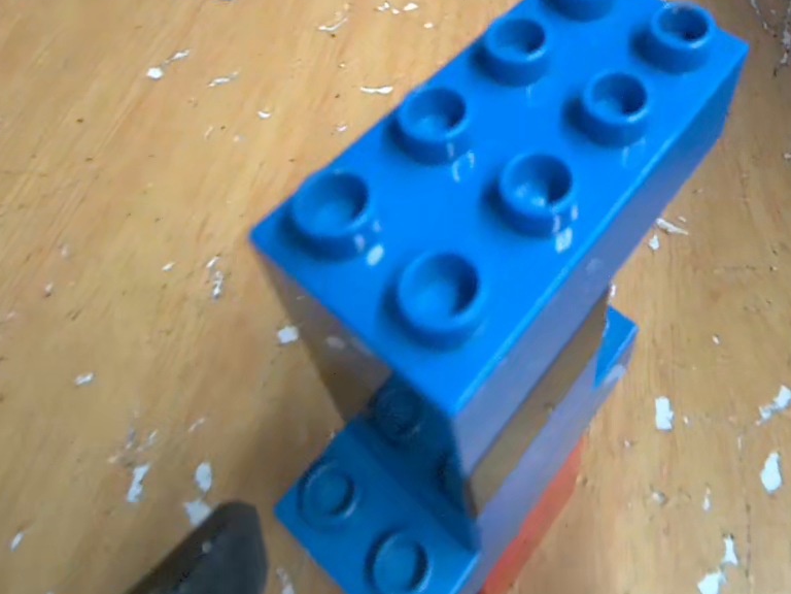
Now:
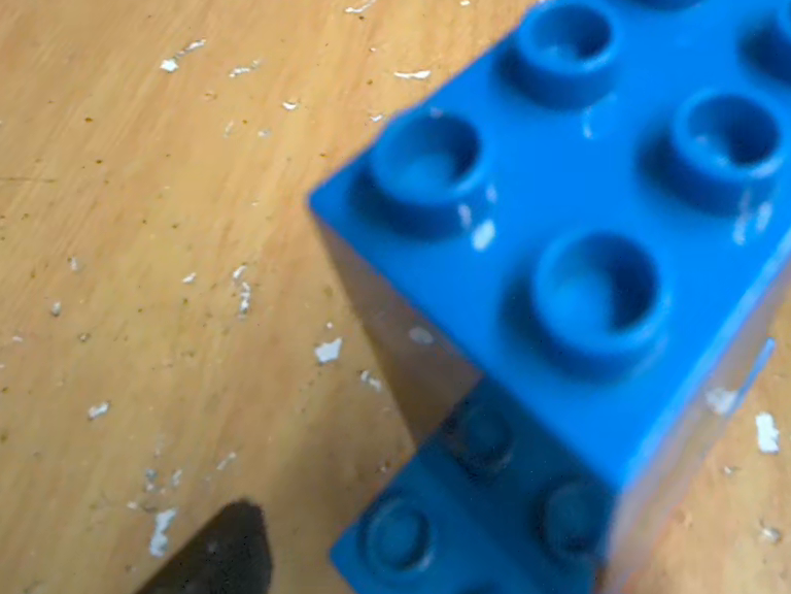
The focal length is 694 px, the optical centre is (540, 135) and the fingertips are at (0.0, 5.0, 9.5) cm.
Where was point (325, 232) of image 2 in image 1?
[261, 256]
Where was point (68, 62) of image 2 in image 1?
[62, 66]
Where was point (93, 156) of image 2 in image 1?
[83, 154]
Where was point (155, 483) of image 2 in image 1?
[133, 441]
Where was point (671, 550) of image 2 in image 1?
[572, 508]
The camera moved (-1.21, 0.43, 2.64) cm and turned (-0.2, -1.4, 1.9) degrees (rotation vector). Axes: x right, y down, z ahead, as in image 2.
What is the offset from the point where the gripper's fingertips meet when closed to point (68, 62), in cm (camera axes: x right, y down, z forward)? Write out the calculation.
Match in image 1: (62, 66)
Lens distortion: small, but non-square pixels can throw off triangulation
Depth ≈ 22.6 cm
Right of the camera ≈ -15.5 cm
Down from the camera ≈ -2.3 cm
From the fingertips = (right, down, depth) - fingertips = (-15.5, -2.3, 22.6) - (0.0, 5.0, 9.5) = (-15.5, -7.3, 13.1) cm
Between the fingers? no
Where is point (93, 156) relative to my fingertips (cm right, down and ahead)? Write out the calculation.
Match in image 1: (83, 154)
Lens distortion: small
Corrected for the turn = (83, 154) rotated by (0.2, 1.4, -1.9) degrees = (108, 166)
Parallax in x = 108 - 93 = 15 px
Pixels from centre = 108 - 540 = -432 px
Depth = (focal length · move right - pixels from centre · move ahead) / parallax = (694 · (-1.21) - (-432) · 2.64) / 15 = (-839.74 - (-1140.48)) / 15 = 300.74 / 15 = 20.0 cm
Right of the camera ≈ -13.0 cm
Down from the camera ≈ 0.5 cm
From the fingertips = (right, down, depth) - fingertips = (-13.0, 0.5, 20.0) - (0.0, 5.0, 9.5) = (-13.0, -4.5, 10.5) cm
Between the fingers? no
